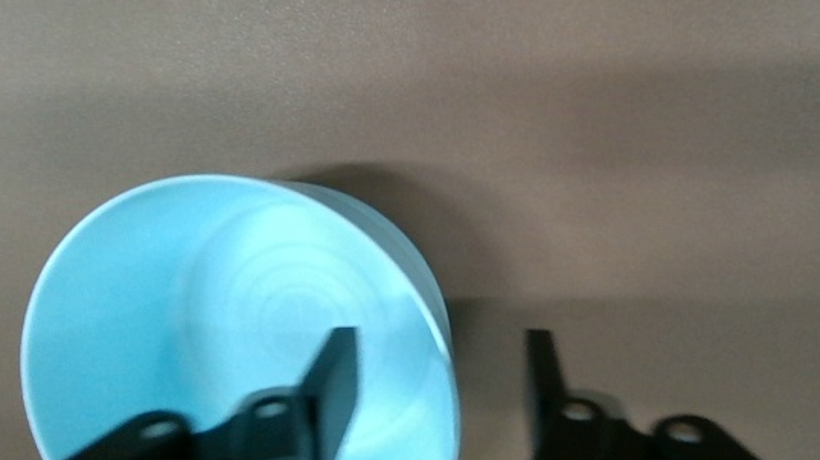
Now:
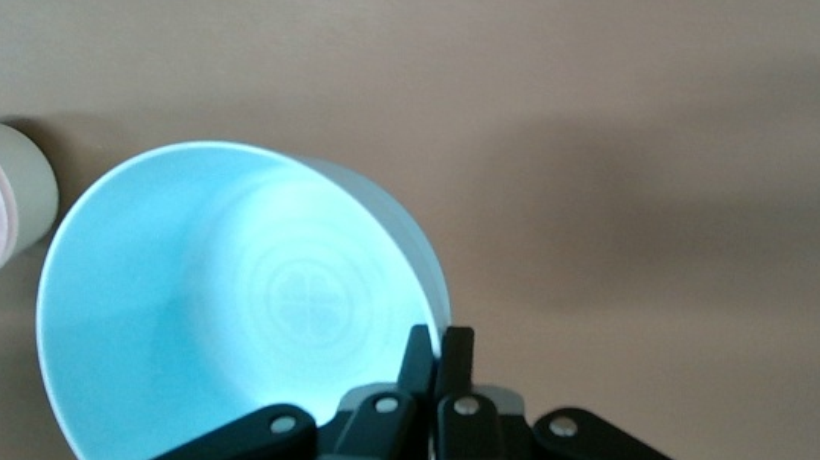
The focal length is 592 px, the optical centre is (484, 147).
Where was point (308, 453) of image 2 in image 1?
on the gripper
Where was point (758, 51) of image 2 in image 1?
[763, 223]
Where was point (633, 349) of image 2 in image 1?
out of view
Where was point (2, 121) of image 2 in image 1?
out of view
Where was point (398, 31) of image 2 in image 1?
[89, 148]
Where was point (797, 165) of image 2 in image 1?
out of view
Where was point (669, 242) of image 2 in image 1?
out of view
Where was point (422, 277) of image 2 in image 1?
moved
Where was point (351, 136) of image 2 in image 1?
[10, 334]
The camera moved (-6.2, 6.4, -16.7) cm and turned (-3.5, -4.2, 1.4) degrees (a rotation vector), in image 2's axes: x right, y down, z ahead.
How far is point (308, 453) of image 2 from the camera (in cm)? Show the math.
Match in image 1: it moves with the camera, so can't triangulate
Depth by eye ~ 10.8 cm
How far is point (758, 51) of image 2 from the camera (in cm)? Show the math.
Match in image 1: (763, 223)
Lens distortion: small
With the camera's turn undone = (763, 223) rotated by (3.5, 4.2, -1.4) degrees = (818, 181)
Parallax in y = 181 - 51 = 130 px
Pixels from centre = 181 - 147 = 34 px
Depth = (focal length * move down - pixels from centre * move ahead) / parallax = (592 * 6.4 - 34 * (-16.7)) / 130 = (3788.8 - (-567.8)) / 130 = 4356.6 / 130 = 33.5 cm
